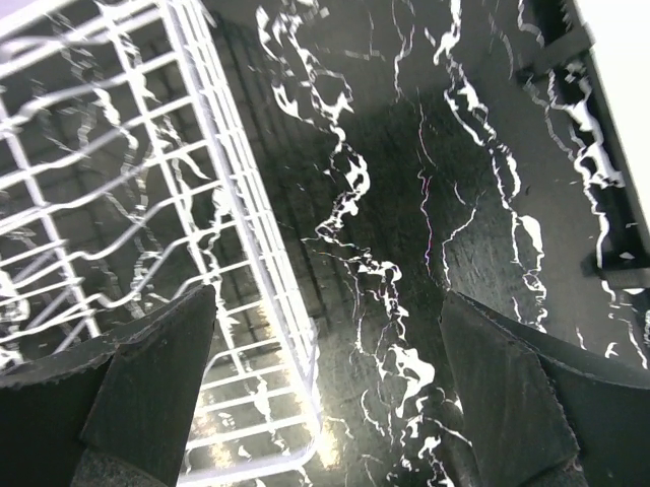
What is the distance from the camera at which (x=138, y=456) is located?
9.1 cm

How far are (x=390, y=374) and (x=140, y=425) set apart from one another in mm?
235

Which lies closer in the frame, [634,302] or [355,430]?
[634,302]

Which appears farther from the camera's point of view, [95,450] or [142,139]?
[142,139]

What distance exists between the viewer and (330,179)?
0.943ft

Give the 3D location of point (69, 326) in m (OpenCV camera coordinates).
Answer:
(-0.225, 0.068, 0.342)

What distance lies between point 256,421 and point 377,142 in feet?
0.791

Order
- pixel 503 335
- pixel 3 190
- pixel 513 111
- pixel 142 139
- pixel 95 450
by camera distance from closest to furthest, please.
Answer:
pixel 95 450
pixel 503 335
pixel 513 111
pixel 142 139
pixel 3 190

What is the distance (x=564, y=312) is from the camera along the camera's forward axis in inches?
10.83

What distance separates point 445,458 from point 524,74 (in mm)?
283

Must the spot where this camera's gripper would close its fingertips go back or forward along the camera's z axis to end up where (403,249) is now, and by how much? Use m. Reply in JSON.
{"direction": "forward", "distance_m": 0.137}

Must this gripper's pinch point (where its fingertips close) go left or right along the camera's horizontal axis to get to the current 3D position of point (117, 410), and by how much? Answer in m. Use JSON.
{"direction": "left", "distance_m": 0.042}

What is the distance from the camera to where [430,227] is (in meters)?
0.281

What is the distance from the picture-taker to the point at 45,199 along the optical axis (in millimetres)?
328

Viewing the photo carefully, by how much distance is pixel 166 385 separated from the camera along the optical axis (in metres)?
0.106

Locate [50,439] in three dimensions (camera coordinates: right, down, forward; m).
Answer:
(-0.045, 0.031, 0.063)

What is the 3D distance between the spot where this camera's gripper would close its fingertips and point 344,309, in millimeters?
154

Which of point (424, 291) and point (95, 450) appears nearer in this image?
point (95, 450)

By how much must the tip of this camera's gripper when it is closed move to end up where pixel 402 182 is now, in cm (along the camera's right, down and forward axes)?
(5.4, -6.6, 13.1)

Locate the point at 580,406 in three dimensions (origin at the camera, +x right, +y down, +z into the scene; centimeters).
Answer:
(4.2, 2.7, 6.6)

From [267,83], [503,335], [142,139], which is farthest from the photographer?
[142,139]

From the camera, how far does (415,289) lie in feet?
0.949

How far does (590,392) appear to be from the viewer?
63 mm

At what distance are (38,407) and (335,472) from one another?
310 mm

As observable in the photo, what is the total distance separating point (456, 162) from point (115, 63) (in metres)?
0.266

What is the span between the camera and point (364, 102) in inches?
10.86

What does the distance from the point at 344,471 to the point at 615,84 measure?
1.079 feet
